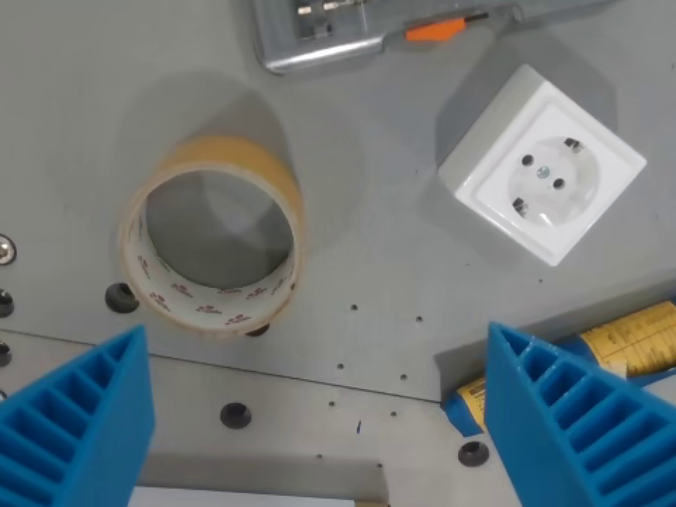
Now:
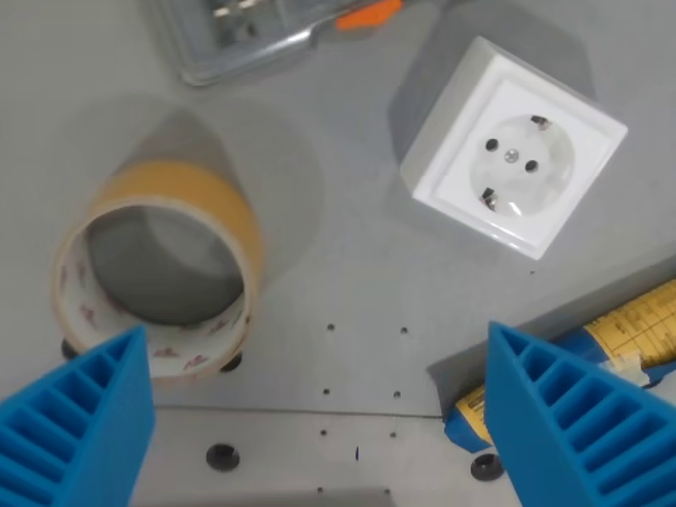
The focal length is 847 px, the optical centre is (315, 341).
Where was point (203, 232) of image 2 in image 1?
[253, 205]
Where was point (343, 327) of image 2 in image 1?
[365, 309]
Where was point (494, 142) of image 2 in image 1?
[529, 158]
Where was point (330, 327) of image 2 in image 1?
[354, 308]
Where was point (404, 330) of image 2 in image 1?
[418, 319]
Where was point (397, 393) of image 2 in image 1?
[403, 376]
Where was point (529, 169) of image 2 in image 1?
[556, 186]
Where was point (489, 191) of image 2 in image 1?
[520, 201]
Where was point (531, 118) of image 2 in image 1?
[566, 141]
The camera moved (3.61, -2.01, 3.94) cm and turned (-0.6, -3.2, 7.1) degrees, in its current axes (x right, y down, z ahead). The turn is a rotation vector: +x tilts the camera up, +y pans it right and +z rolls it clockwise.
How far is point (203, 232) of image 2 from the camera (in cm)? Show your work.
Same point in image 1: (253, 205)
Lens distortion: small
Without the rotation = (253, 205) rotated by (0.6, 3.2, -7.1) degrees = (283, 202)
Shift in x = 283 - 203 = 80 px
Pixels from centre = 283 - 315 = -32 px
Depth = (focal length · move right - pixels from centre · move ahead) / shift = (847 · 3.61 - (-32) · 3.94) / 80 = (3057.67 - (-126.08)) / 80 = 3183.75 / 80 = 39.8 cm
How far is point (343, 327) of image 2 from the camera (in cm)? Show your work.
Same point in image 1: (365, 309)
Lens distortion: small
Without the rotation = (365, 309) rotated by (0.6, 3.2, -7.1) degrees = (408, 291)
Shift in x = 408 - 343 = 65 px
Pixels from centre = 408 - 315 = 93 px
Depth = (focal length · move right - pixels from centre · move ahead) / shift = (847 · 3.61 - 93 · 3.94) / 65 = (3057.67 - 366.42) / 65 = 2691.25 / 65 = 41.4 cm
